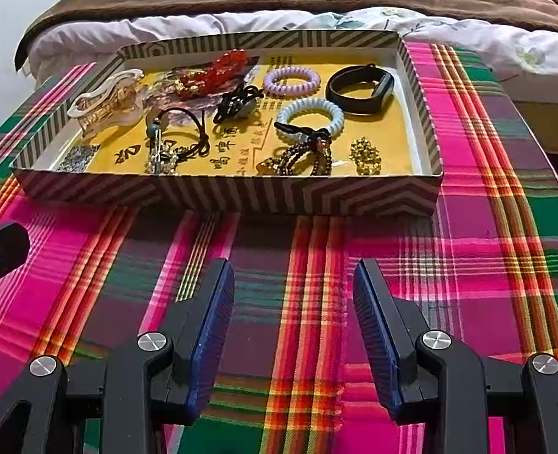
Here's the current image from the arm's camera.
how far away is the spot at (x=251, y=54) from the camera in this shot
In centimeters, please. 38.2 cm
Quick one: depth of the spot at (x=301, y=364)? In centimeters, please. 17.4 cm
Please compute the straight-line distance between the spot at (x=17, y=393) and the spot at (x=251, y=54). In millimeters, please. 395 mm
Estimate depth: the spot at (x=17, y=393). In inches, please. 2.3 in
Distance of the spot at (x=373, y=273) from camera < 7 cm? No
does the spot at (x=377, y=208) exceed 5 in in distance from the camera Yes
